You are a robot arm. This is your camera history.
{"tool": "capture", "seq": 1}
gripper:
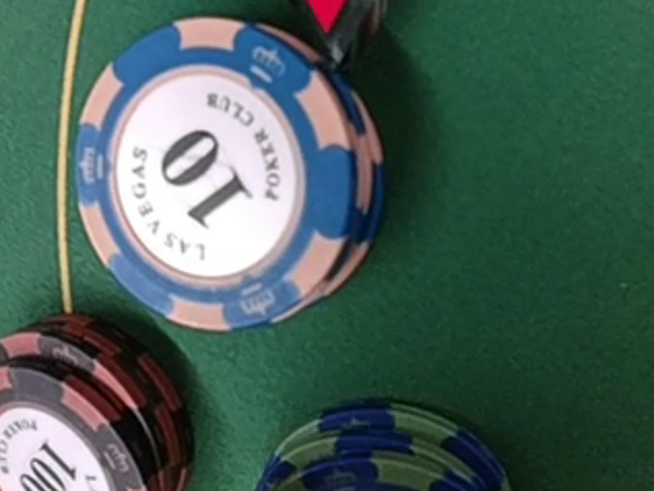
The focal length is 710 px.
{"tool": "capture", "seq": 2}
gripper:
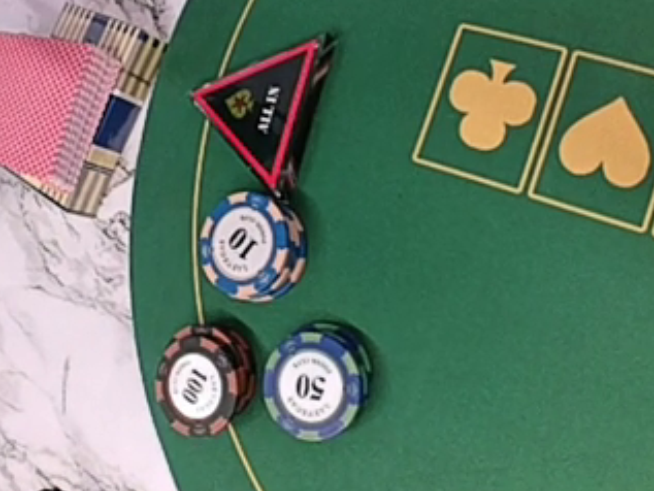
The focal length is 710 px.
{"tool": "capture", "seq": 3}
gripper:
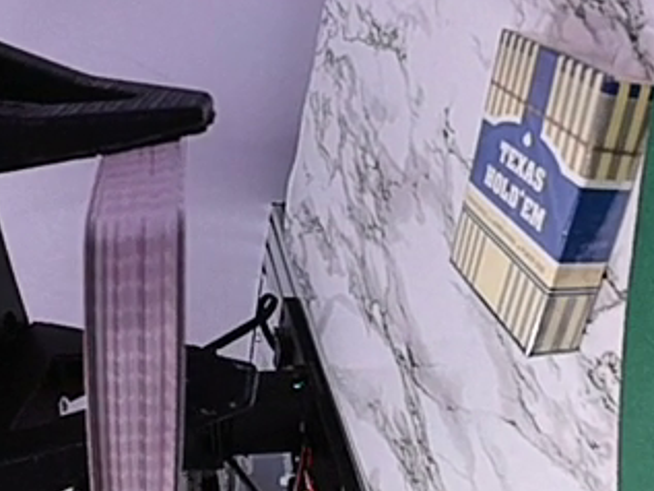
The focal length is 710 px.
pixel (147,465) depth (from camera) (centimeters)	11
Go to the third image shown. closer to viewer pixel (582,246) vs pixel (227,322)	pixel (582,246)
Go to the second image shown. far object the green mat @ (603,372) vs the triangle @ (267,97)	triangle
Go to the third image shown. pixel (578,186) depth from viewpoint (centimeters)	19
